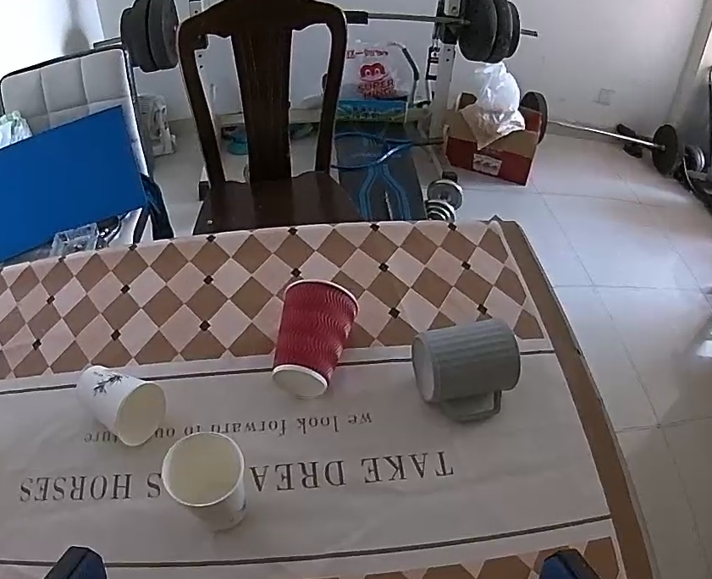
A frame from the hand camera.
What's the distance to the spot at pixel <102, 297> from the camera position in m?
0.70 metres.

Which sits closer to the camera, the spot at pixel <672, 68> or the spot at pixel <84, 124>, in this frame?
The spot at pixel <84, 124>.

What's the z-distance of the spot at pixel <107, 61> from the camera in m?
1.25 metres.

Where along the depth axis is the spot at pixel <534, 205>, counting from the camera in m?
2.23 metres.

